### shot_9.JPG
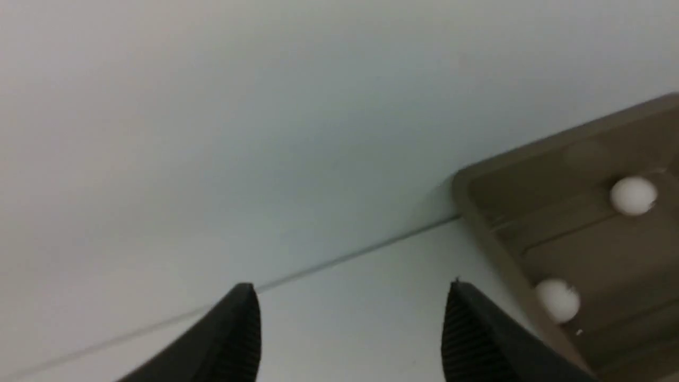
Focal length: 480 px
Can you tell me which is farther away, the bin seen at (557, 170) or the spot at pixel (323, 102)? The bin seen at (557, 170).
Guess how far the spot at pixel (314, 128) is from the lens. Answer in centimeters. 30.1 cm.
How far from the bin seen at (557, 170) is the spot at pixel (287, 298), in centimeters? 28.7 cm.
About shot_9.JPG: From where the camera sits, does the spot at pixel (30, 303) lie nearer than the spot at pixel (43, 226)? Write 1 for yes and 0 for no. 0
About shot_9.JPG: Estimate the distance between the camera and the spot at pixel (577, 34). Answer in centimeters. 33.3 cm.
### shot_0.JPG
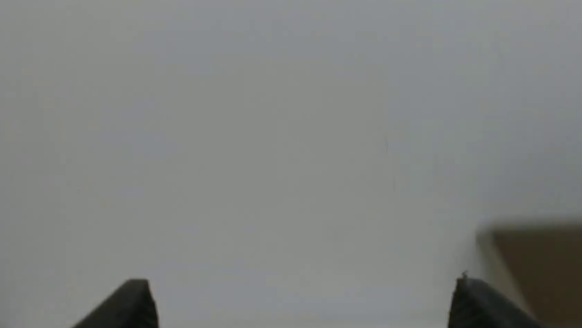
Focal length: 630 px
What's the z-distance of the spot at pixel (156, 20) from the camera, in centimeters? 53.7 cm.
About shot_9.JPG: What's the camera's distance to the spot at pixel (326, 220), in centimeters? 39.7 cm.
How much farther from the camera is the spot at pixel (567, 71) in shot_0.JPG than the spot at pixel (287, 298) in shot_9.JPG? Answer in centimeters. 8.4 cm.
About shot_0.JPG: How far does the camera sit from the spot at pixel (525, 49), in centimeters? 54.9 cm.
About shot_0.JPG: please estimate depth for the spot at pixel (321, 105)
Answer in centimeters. 56.3 cm.
